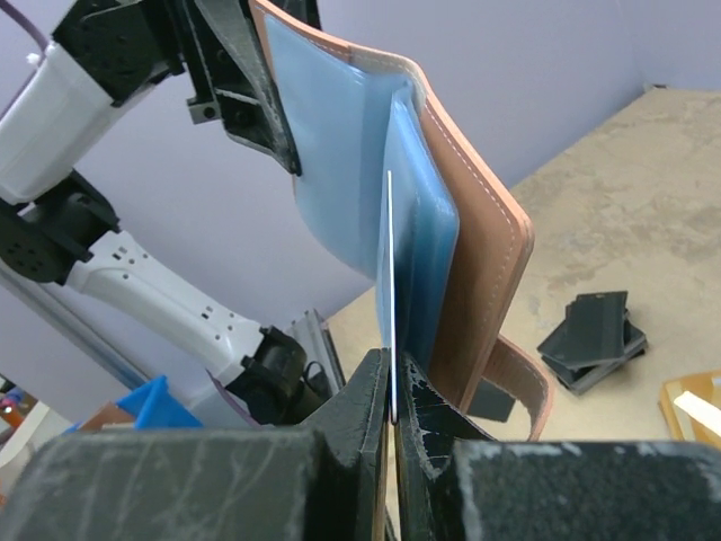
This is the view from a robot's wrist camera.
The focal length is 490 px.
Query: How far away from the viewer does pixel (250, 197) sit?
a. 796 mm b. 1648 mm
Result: a
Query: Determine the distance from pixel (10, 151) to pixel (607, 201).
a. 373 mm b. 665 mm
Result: b
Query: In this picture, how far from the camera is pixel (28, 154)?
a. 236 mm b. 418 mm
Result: b
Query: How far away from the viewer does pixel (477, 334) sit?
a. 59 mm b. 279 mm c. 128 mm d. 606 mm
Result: c
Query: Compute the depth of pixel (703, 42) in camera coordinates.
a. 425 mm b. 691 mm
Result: b
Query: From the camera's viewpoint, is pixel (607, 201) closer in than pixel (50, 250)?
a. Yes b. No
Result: b
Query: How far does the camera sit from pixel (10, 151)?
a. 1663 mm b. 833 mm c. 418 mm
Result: c
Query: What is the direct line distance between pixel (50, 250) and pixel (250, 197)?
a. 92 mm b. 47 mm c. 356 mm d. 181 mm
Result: c
